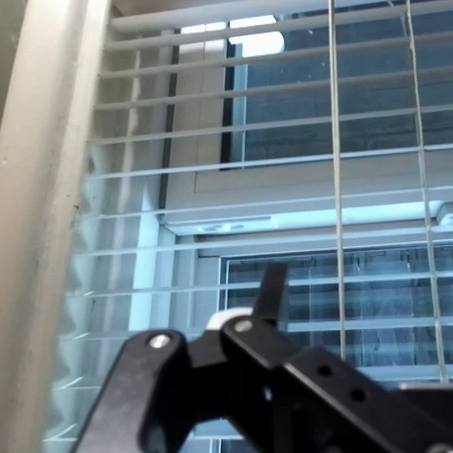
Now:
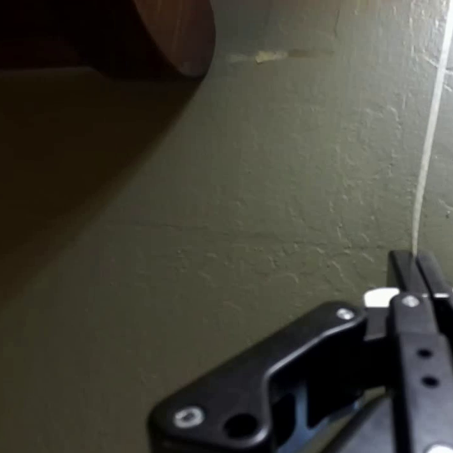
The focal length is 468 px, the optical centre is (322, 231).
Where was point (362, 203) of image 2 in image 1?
out of view
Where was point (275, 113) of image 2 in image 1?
out of view
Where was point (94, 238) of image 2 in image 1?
out of view
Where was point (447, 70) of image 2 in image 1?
out of view
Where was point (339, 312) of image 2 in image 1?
on the gripper
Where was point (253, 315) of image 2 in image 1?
out of view
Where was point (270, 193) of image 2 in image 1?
out of view
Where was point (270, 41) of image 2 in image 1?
out of view
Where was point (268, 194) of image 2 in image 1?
out of view
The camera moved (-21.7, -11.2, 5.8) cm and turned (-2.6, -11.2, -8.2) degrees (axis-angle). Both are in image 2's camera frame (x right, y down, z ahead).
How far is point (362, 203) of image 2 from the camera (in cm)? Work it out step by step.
Match in image 1: out of view, so can't triangulate
Depth by eye ~ 27.8 cm
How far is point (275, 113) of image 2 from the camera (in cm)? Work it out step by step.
Match in image 1: out of view, so can't triangulate
Depth by eye ~ 31.5 cm
